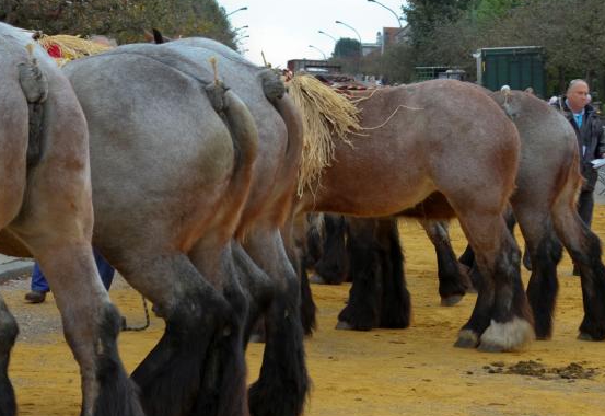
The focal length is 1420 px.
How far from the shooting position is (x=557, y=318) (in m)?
13.3

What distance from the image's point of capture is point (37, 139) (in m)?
5.69

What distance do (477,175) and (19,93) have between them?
19.5ft

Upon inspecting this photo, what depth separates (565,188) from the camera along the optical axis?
12.4 meters

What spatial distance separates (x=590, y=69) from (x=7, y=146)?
46148 millimetres

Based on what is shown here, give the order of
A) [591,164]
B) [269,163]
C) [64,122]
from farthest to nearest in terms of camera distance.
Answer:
[591,164], [269,163], [64,122]

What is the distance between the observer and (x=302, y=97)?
10775mm

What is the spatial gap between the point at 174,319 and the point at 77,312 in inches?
33.2

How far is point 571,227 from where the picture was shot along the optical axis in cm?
1239

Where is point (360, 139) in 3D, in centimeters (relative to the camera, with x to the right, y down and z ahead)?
(47, -56, 1153)

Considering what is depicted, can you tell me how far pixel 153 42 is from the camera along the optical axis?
336 inches

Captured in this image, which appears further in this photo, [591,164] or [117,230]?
[591,164]

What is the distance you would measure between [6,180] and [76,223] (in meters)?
0.38

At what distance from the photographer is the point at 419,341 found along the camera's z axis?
11778 millimetres

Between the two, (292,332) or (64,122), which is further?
(292,332)

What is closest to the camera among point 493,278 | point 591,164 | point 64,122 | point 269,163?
point 64,122

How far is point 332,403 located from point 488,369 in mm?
2007

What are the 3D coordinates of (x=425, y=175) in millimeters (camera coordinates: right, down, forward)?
(978, -257, 11309)

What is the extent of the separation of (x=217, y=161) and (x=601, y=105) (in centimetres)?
4633

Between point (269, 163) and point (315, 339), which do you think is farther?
point (315, 339)

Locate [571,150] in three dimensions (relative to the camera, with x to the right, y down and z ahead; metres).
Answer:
(2.34, -0.50, 12.34)

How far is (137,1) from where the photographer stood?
95.2 feet

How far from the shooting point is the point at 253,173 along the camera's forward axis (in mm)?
7170
